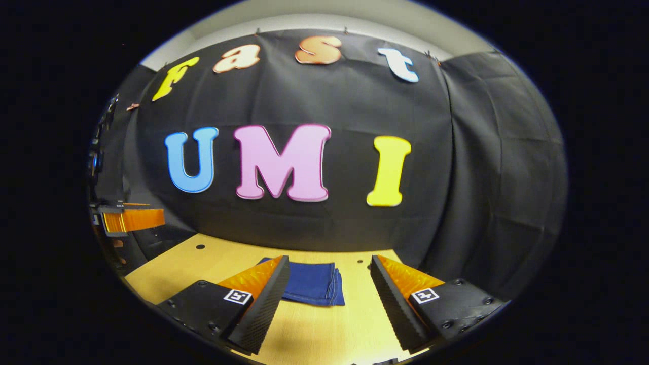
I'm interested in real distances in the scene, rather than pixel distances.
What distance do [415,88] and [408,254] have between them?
95.1 cm

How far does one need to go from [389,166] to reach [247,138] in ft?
1.811

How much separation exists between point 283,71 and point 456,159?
91.7 cm

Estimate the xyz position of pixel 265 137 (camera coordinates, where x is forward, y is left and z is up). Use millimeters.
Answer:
(539, 219, 204)

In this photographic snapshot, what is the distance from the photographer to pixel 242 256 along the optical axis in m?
0.621

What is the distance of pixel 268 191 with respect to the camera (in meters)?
0.576

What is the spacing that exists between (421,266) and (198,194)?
3.945ft

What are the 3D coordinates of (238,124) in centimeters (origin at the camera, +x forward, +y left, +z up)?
(52.6, 34.0, 27.5)

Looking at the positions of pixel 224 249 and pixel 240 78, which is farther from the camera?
pixel 224 249

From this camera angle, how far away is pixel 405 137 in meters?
0.587

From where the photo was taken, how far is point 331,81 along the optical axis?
539 mm

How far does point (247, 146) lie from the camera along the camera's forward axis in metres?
0.538

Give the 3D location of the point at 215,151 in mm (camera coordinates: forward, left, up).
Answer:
(532, 442, 161)

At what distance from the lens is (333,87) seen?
1.786 ft

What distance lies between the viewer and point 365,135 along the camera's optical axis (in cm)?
57.2

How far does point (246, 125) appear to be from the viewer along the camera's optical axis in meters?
0.529

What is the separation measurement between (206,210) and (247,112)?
52.8cm

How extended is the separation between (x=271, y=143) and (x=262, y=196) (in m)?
0.225

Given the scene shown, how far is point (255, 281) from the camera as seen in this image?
0.087 metres
